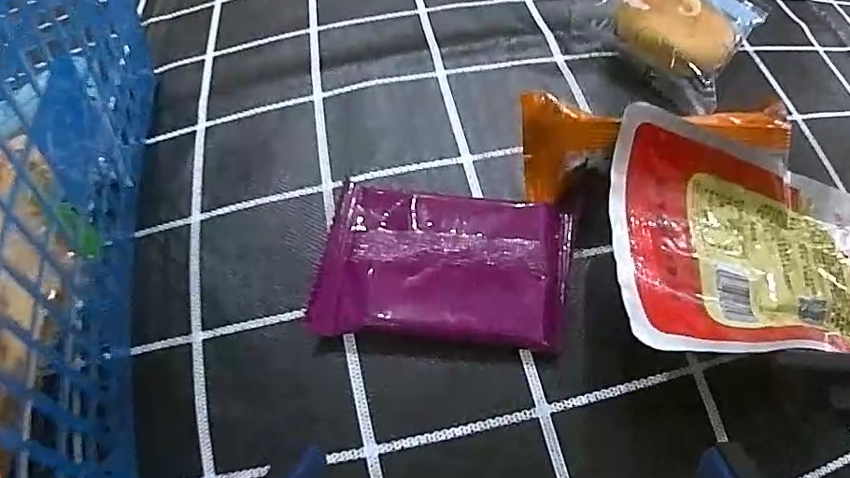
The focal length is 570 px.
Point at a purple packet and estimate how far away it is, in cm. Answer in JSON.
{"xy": [440, 273], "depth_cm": 17.2}
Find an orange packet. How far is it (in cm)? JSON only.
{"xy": [576, 136], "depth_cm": 17.5}
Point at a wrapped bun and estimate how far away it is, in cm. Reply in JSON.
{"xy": [674, 24], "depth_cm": 21.6}
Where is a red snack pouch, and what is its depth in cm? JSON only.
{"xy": [763, 247], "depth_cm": 17.5}
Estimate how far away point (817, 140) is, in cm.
22.5
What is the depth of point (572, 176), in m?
0.184
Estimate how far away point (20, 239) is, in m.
0.096
